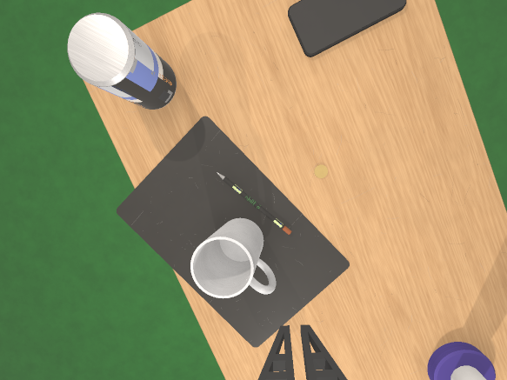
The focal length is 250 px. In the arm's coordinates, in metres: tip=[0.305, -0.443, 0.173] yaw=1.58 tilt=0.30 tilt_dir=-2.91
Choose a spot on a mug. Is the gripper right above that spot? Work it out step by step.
Mug: at (230, 262)
Spot straight below the gripper: (290, 225)
Gap right in the picture: about -0.091 m
Gap up in the picture: about -0.051 m
Picture right, in the arm's axes = (cos(yaw), sin(yaw)) = (cos(1.58), sin(1.58)) = (-0.009, 1.000)
Picture up, in the arm's axes = (-sin(yaw), cos(yaw)) = (-1.000, -0.009)
Move = gap right * picture right + gap up * picture up = -0.091 * (-0.009, 1.000) + (-0.051) * (-1.000, -0.009) = (0.052, -0.091) m
New position = tip + move = (0.305, -0.443) + (0.052, -0.091) = (0.357, -0.534) m
Length of the move = sqrt(0.052^2 + (-0.091)^2) = 0.105 m
Lined up (within 0.02 m)? 0.105 >= 0.02, so no
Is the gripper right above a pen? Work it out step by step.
Pen: at (255, 203)
Spot straight below the gripper: (290, 225)
Gap right in the picture: about -0.052 m
Gap up in the picture: about 0.036 m
Picture right, in the arm's axes = (cos(yaw), sin(yaw)) = (cos(1.58), sin(1.58)) = (-0.009, 1.000)
Picture up, in the arm's axes = (-sin(yaw), cos(yaw)) = (-1.000, -0.009)
Move = gap right * picture right + gap up * picture up = -0.052 * (-0.009, 1.000) + 0.036 * (-1.000, -0.009) = (-0.036, -0.052) m
New position = tip + move = (0.305, -0.443) + (-0.036, -0.052) = (0.269, -0.495) m
Length of the move = sqrt((-0.036)^2 + (-0.052)^2) = 0.063 m
Lined up (within 0.02 m)? 0.063 >= 0.02, so no
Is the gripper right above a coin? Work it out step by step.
Coin: at (321, 171)
Spot straight below the gripper: (290, 225)
Gap right in the picture: about 0.047 m
Gap up in the picture: about 0.081 m
Picture right, in the arm's axes = (cos(yaw), sin(yaw)) = (cos(1.58), sin(1.58)) = (-0.009, 1.000)
Picture up, in the arm's axes = (-sin(yaw), cos(yaw)) = (-1.000, -0.009)
Move = gap right * picture right + gap up * picture up = 0.047 * (-0.009, 1.000) + 0.081 * (-1.000, -0.009) = (-0.081, 0.046) m
New position = tip + move = (0.305, -0.443) + (-0.081, 0.046) = (0.224, -0.397) m
Length of the move = sqrt((-0.081)^2 + 0.046^2) = 0.093 m
Lined up (within 0.02 m)? 0.093 >= 0.02, so no
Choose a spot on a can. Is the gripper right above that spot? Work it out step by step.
Can: at (119, 62)
Spot straight below the gripper: (290, 225)
Gap right in the picture: about -0.175 m
Gap up in the picture: about 0.202 m
Picture right, in the arm's axes = (cos(yaw), sin(yaw)) = (cos(1.58), sin(1.58)) = (-0.009, 1.000)
Picture up, in the arm's axes = (-sin(yaw), cos(yaw)) = (-1.000, -0.009)
Move = gap right * picture right + gap up * picture up = -0.175 * (-0.009, 1.000) + 0.202 * (-1.000, -0.009) = (-0.200, -0.177) m
New position = tip + move = (0.305, -0.443) + (-0.200, -0.177) = (0.105, -0.620) m
Length of the move = sqrt((-0.200)^2 + (-0.177)^2) = 0.267 m
Lined up (within 0.02 m)? 0.267 >= 0.02, so no
